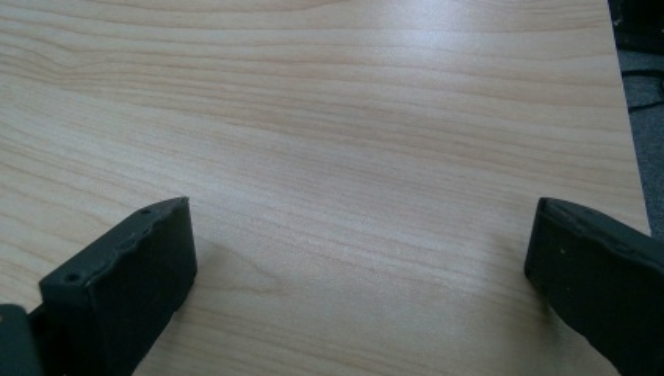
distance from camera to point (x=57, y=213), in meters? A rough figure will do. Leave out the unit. 0.10
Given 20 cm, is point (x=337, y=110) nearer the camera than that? yes
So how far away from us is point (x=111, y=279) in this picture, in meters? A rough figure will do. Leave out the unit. 0.06
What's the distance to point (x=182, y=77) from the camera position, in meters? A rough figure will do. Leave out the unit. 0.13
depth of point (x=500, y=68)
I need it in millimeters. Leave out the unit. 131
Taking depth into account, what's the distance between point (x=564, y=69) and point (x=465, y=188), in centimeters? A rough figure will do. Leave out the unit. 7
